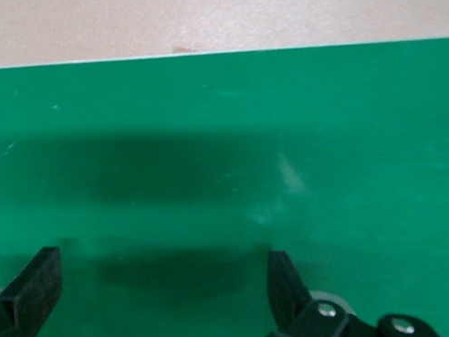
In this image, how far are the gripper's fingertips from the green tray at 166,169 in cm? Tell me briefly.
The fingertips are 4.7 cm from the green tray at 166,169.

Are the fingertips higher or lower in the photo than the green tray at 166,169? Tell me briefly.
The fingertips are lower in the photo.

